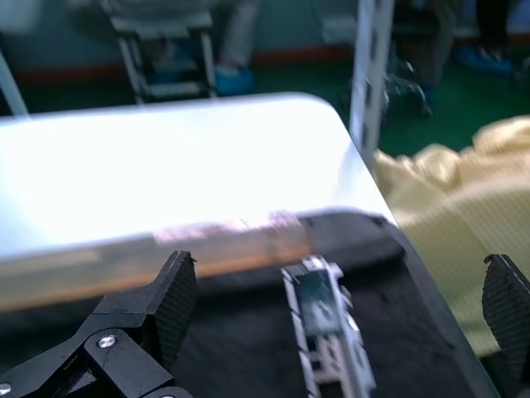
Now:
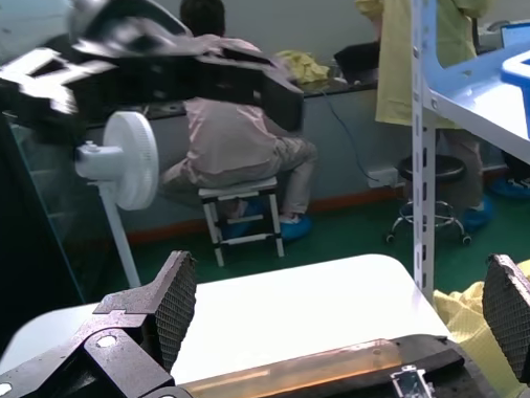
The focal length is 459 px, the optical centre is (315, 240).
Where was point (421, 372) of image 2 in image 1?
[335, 273]
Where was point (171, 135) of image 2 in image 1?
out of view
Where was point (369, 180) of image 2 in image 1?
[323, 32]
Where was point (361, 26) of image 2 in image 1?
out of view
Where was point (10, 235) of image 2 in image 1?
out of view
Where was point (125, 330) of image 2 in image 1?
on the gripper
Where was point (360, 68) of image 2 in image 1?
out of view
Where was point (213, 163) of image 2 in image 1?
out of view
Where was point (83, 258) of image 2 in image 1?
out of view
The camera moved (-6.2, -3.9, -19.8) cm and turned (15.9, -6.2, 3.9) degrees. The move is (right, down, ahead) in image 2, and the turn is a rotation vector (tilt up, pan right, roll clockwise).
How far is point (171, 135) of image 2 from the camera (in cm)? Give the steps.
Match in image 1: out of view, so can't triangulate
Estimated depth ≈ 236.9 cm
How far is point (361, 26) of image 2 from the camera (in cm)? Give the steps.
Match in image 1: out of view, so can't triangulate
Estimated depth ≈ 271.9 cm
